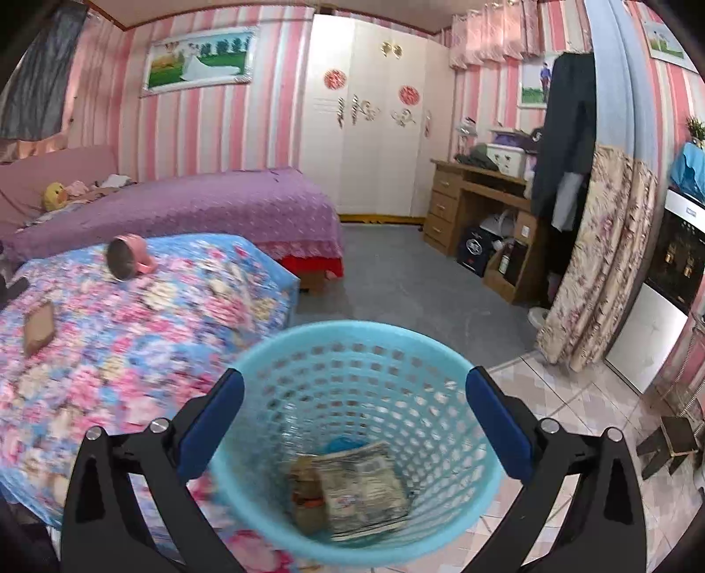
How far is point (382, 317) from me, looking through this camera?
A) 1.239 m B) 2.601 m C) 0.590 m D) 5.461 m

A)

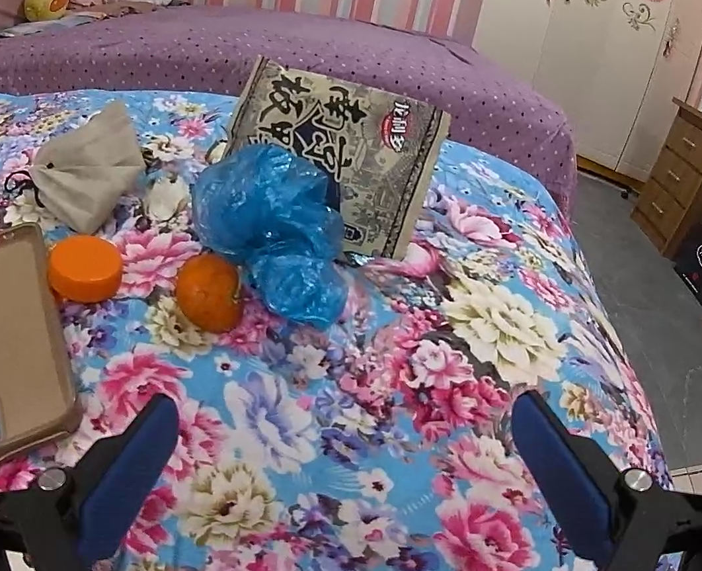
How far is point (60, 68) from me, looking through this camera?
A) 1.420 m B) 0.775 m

B)

